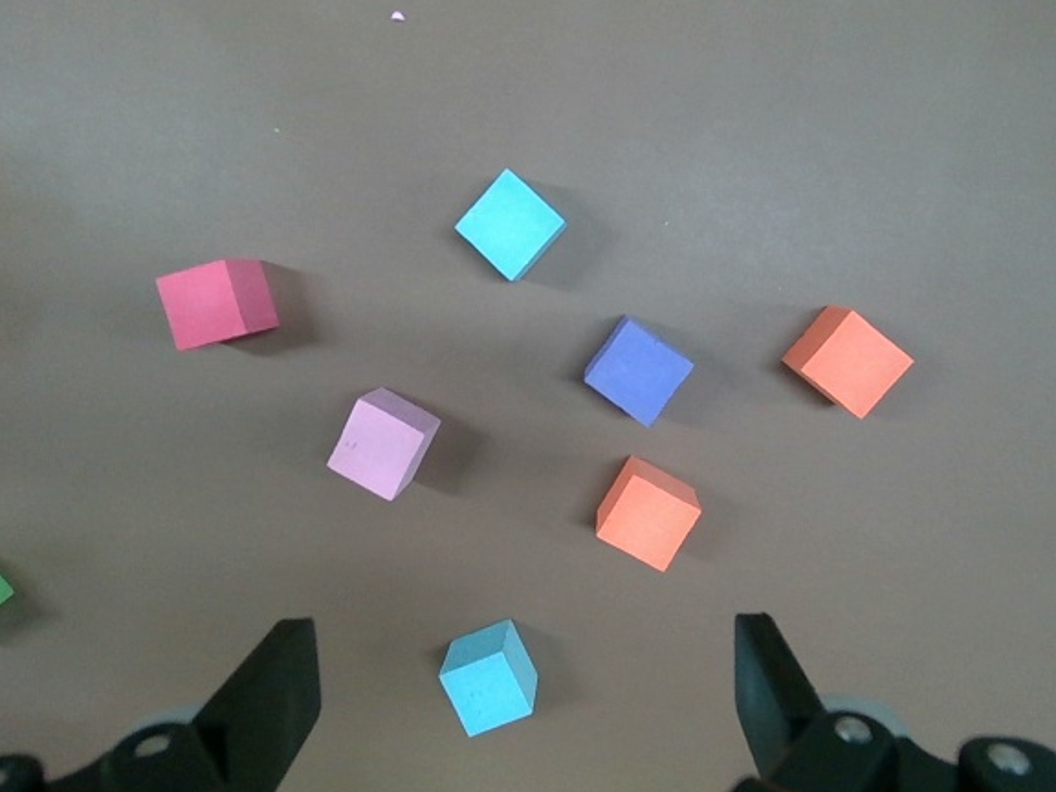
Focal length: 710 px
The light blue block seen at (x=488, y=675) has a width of 76 mm.
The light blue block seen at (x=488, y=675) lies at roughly 582 mm from the camera.
